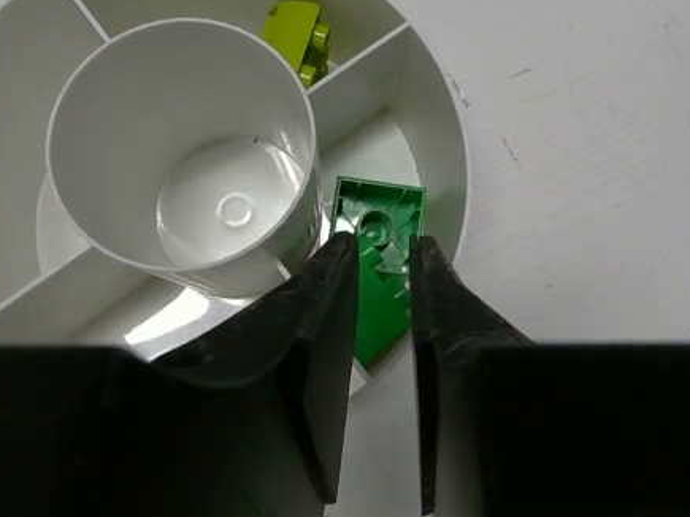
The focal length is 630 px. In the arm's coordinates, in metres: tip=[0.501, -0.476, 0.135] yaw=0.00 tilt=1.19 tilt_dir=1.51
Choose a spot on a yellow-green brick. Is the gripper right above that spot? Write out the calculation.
Yellow-green brick: pixel (294, 34)
Where the gripper would land: (351, 299)
Offset right in the image ~ -0.026 m
Offset up in the image ~ 0.076 m
Image right, in the arm's axes = (cos(yaw), sin(yaw)) = (cos(0.00), sin(0.00)) = (1.000, 0.000)
Image up, in the arm's axes = (-sin(yaw), cos(yaw)) = (0.000, 1.000)
Move = offset right * image right + offset up * image up = -0.026 * (1.000, 0.000) + 0.076 * (0.000, 1.000) = (-0.026, 0.076) m
New position = tip + move = (0.501, -0.476) + (-0.026, 0.076) = (0.475, -0.400) m
Distance to move = sqrt((-0.026)**2 + 0.076**2) = 0.080 m
Lined up (within 0.02 m)? 0.080 >= 0.02, so no
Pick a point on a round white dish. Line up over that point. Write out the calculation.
Round white dish: pixel (437, 118)
Where the gripper would land: (351, 299)
Offset right in the image ~ 0.022 m
Offset up in the image ~ 0.053 m
Image right, in the arm's axes = (cos(yaw), sin(yaw)) = (cos(0.00), sin(0.00)) = (1.000, 0.000)
Image up, in the arm's axes = (-sin(yaw), cos(yaw)) = (0.000, 1.000)
Move = offset right * image right + offset up * image up = 0.022 * (1.000, 0.000) + 0.053 * (0.000, 1.000) = (0.022, 0.053) m
New position = tip + move = (0.501, -0.476) + (0.022, 0.053) = (0.523, -0.423) m
Distance to move = sqrt(0.022**2 + 0.053**2) = 0.057 m
Lined up before moving (within 0.02 m)? 0.057 >= 0.02, so no
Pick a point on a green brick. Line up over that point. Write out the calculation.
Green brick: pixel (378, 208)
Where the gripper would land: (351, 299)
Offset right in the image ~ 0.005 m
Offset up in the image ~ 0.027 m
Image right, in the arm's axes = (cos(yaw), sin(yaw)) = (cos(0.00), sin(0.00)) = (1.000, 0.000)
Image up, in the arm's axes = (-sin(yaw), cos(yaw)) = (0.000, 1.000)
Move = offset right * image right + offset up * image up = 0.005 * (1.000, 0.000) + 0.027 * (0.000, 1.000) = (0.005, 0.027) m
New position = tip + move = (0.501, -0.476) + (0.005, 0.027) = (0.506, -0.449) m
Distance to move = sqrt(0.005**2 + 0.027**2) = 0.027 m
Lined up before moving (within 0.02 m)? 0.027 >= 0.02, so no
